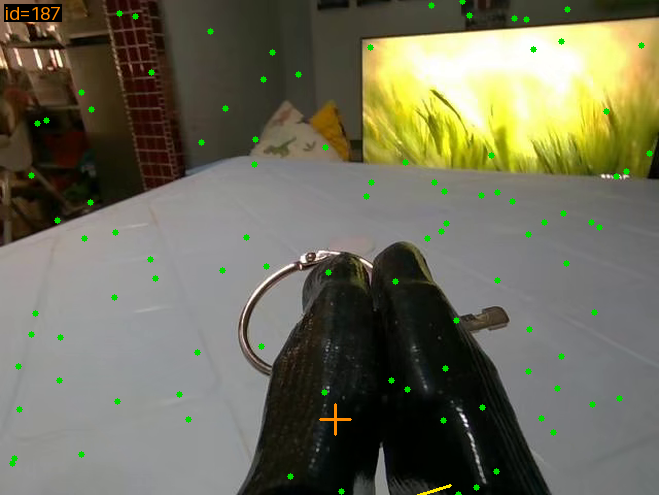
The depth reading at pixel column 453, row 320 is 0.07m.
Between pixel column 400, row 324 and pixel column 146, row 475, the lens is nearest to pixel column 400, row 324.
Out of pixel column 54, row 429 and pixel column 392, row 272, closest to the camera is pixel column 392, row 272.
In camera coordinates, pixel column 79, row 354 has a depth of 0.27m.
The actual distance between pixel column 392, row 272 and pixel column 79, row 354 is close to 0.26m.
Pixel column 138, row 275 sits 0.37m from the camera.
